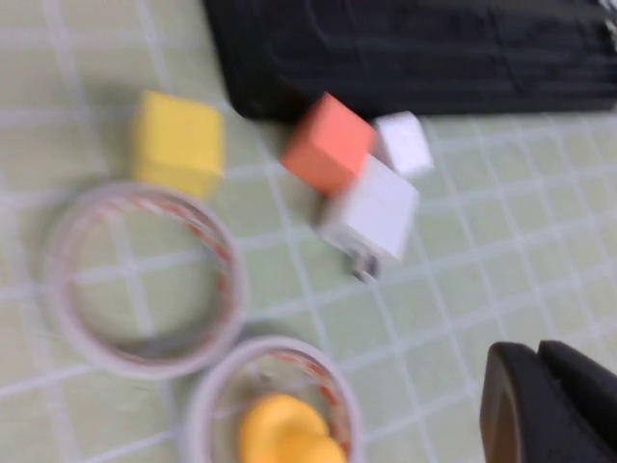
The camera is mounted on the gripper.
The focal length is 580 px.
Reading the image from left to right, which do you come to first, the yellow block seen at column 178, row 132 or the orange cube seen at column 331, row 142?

the yellow block

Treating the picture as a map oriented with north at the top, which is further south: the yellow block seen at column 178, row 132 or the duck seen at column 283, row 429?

the duck

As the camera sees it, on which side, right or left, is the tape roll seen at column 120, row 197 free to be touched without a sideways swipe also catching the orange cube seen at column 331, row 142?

left

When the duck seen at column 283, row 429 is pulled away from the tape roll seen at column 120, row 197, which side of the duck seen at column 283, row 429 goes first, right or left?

right

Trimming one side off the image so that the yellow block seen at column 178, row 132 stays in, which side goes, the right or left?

right

